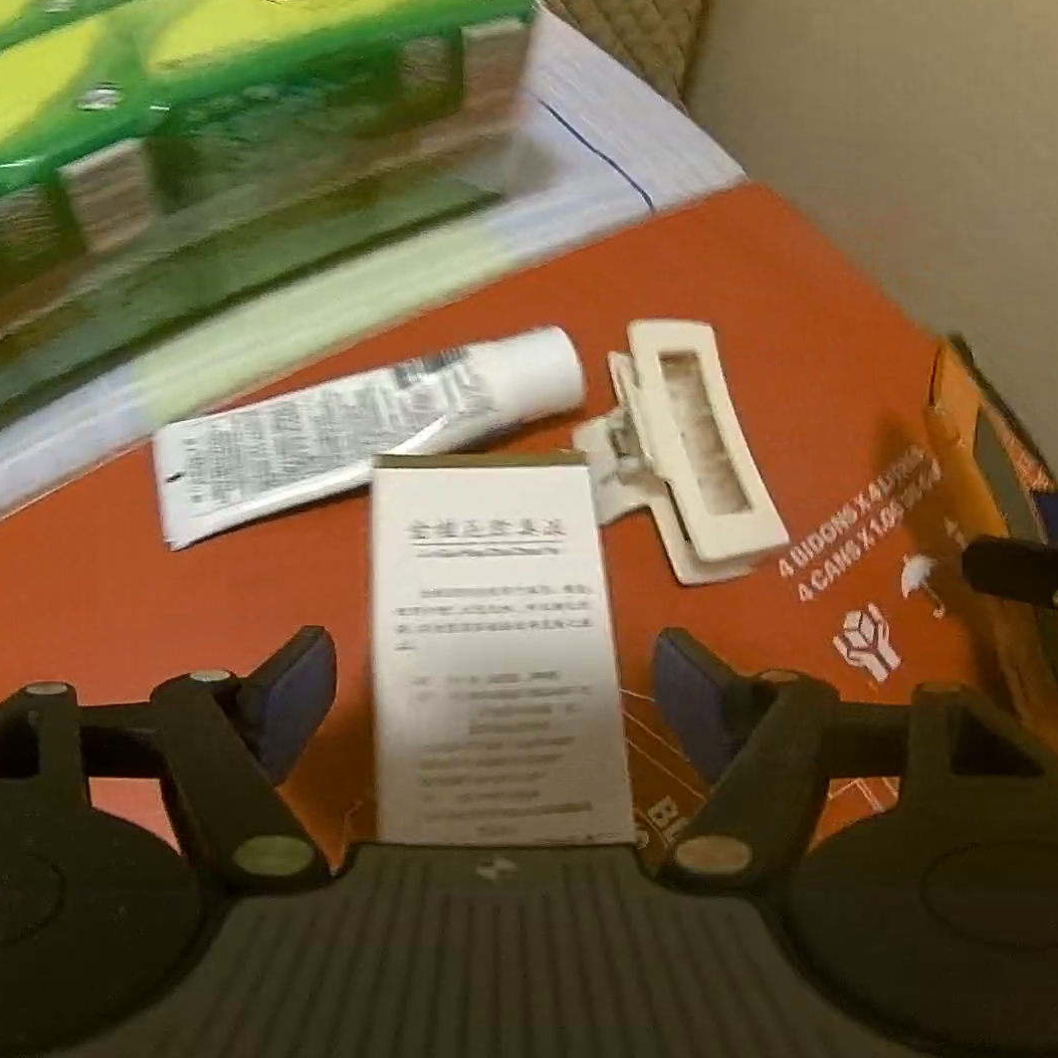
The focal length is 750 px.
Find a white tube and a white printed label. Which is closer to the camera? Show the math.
White tube: at (368, 424), depth ≈ 23.3 cm
White printed label: at (498, 625), depth ≈ 14.6 cm
Compare the depths: 14.6 < 23.3
Closer to the camera: white printed label
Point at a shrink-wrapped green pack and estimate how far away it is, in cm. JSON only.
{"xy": [147, 123], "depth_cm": 17.8}
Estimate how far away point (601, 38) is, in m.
0.703
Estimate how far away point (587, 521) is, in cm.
15.8
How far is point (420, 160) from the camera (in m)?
0.252
